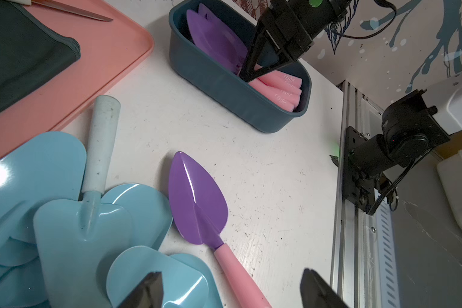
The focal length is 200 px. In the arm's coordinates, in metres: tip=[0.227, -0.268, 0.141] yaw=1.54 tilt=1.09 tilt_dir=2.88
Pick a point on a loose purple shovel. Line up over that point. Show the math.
Loose purple shovel: at (197, 200)
Where the gripper would land: (181, 291)
Gap right in the image ≈ 0.006 m
Gap up in the image ≈ 0.083 m
Image right, in the arm's axes = (cos(yaw), sin(yaw)) = (cos(1.54), sin(1.54)) = (0.031, 1.000)
Image up, in the arm's axes = (-sin(yaw), cos(yaw)) = (-1.000, 0.031)
Move = gap right × image right + gap up × image up = 0.006 × (0.031, 1.000) + 0.083 × (-1.000, 0.031) = (-0.083, 0.009) m
Goal = tip + move = (0.227, -0.268) + (-0.083, 0.009) = (0.144, -0.259) m
Distance to move = √((-0.083)² + 0.009²) = 0.083 m
Lined up before moving (within 0.02 m)? 0.083 ≥ 0.02, so no
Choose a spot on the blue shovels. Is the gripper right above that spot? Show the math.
Blue shovels: at (82, 231)
Where the gripper would land: (181, 291)
Gap right in the image ≈ -0.088 m
Gap up in the image ≈ 0.037 m
Image right, in the arm's axes = (cos(yaw), sin(yaw)) = (cos(1.54), sin(1.54)) = (0.031, 1.000)
Image up, in the arm's axes = (-sin(yaw), cos(yaw)) = (-1.000, 0.031)
Move = gap right × image right + gap up × image up = -0.088 × (0.031, 1.000) + 0.037 × (-1.000, 0.031) = (-0.040, -0.087) m
Goal = tip + move = (0.227, -0.268) + (-0.040, -0.087) = (0.187, -0.355) m
Distance to move = √((-0.040)² + (-0.087)²) = 0.096 m
Lined up (within 0.02 m)? 0.096 ≥ 0.02, so no
